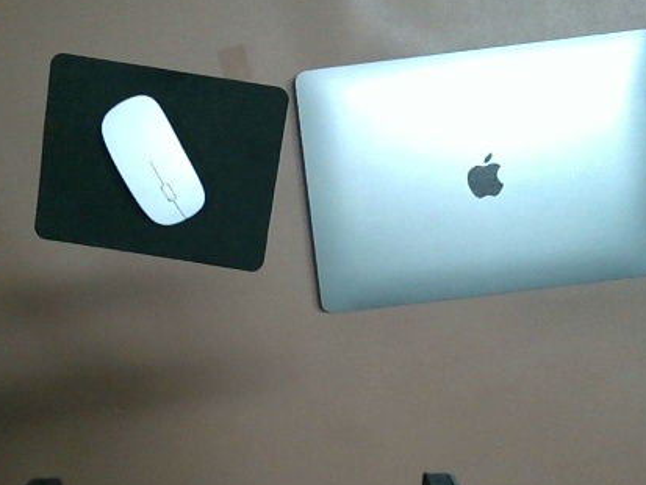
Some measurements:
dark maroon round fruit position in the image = Not in the image
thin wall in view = No
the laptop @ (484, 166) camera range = 53.3 centimetres
